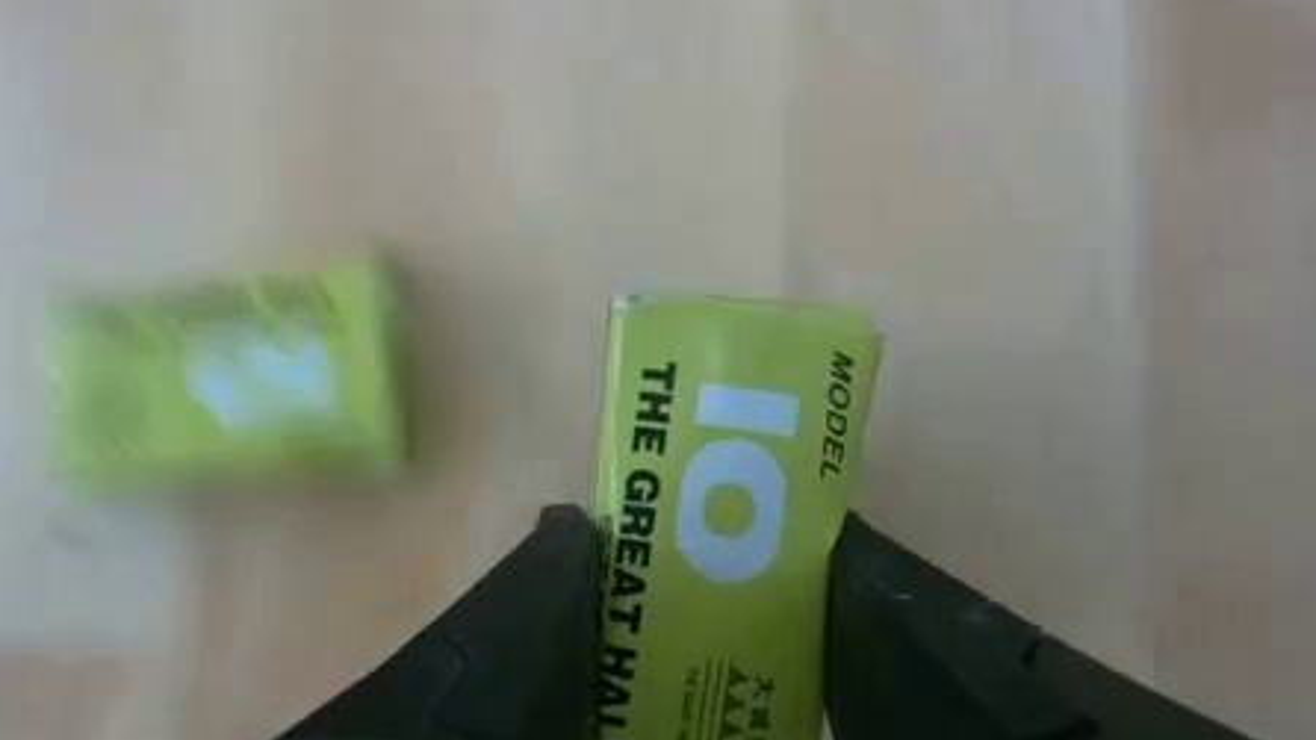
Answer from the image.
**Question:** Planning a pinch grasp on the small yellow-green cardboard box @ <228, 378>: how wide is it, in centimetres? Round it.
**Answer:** Around 3 centimetres across.

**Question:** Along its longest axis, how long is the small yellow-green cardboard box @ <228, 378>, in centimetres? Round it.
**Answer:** It's about 5 centimetres long.

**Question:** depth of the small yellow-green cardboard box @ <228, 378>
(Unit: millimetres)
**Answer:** Estimated at 131 millimetres.

